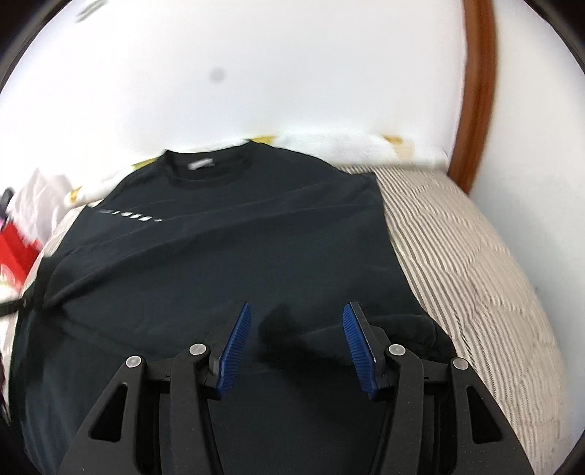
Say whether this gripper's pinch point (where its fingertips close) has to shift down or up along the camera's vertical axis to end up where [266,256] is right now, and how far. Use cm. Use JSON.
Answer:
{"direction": "up", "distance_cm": 2.7}

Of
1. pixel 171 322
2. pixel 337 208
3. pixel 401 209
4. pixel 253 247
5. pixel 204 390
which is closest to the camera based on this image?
pixel 204 390

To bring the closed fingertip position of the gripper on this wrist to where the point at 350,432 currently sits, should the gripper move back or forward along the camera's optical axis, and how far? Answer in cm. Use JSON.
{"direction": "back", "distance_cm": 3.0}

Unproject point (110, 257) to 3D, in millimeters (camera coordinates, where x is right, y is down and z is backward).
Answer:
(-228, 14, -205)

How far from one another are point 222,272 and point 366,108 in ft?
1.38

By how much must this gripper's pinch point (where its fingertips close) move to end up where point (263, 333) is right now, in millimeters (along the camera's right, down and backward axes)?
(-26, 25, -22)

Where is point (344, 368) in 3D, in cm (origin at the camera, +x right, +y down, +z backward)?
(3.1, 8.1, -13.2)

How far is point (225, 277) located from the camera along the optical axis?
18.8 cm

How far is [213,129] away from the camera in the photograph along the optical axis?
0.38 metres

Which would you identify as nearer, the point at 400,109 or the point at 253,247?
the point at 253,247

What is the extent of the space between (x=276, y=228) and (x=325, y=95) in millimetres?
316

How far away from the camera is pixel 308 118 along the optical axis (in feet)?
1.29

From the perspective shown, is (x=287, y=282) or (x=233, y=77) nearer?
(x=287, y=282)

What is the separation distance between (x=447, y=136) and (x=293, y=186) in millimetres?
452

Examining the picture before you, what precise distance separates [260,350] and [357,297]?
0.268 feet

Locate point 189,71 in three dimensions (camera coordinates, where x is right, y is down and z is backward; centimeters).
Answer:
(-20.3, -32.8, -29.0)

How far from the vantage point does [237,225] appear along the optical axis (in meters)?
0.24

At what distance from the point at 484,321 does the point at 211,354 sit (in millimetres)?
237

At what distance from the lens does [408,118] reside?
1.317 feet

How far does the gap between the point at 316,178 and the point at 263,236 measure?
0.14 meters

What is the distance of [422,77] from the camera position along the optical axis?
1.100 ft

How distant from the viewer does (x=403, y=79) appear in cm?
34.2

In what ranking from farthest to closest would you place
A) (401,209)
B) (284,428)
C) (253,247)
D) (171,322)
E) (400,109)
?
1. (400,109)
2. (401,209)
3. (253,247)
4. (171,322)
5. (284,428)

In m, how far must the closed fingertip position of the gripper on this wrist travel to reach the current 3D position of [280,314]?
0.04

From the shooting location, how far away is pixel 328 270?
185mm

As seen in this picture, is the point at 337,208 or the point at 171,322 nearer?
the point at 171,322

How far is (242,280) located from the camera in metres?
0.18
